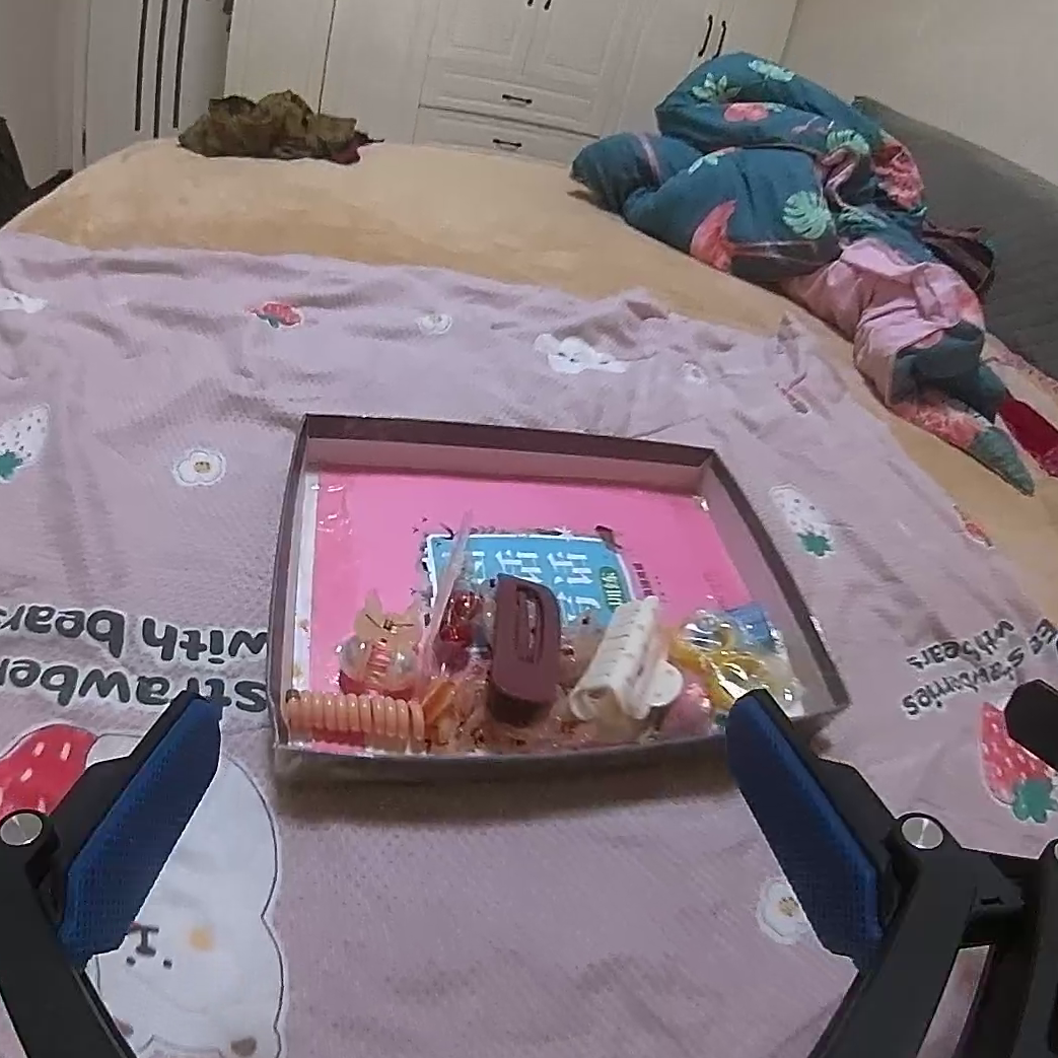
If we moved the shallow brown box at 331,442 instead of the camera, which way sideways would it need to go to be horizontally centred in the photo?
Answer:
right
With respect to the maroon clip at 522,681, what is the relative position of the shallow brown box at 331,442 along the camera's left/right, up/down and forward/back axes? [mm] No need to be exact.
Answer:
left 114, then up 124, then forward 124
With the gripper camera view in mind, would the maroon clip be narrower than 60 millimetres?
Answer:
yes
